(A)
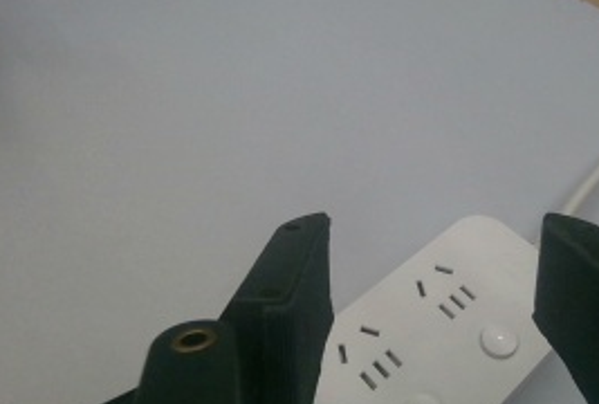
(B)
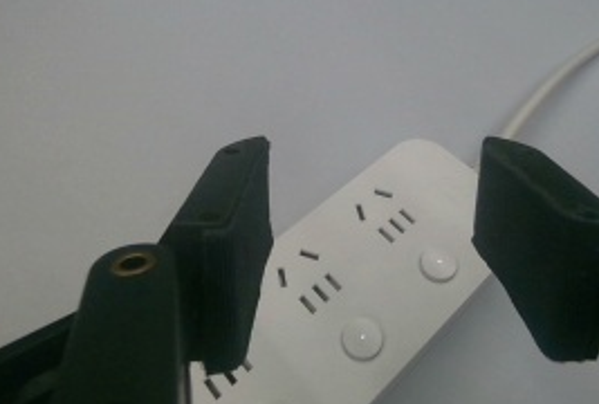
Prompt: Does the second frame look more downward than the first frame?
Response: yes

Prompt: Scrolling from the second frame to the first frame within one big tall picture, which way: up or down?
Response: up

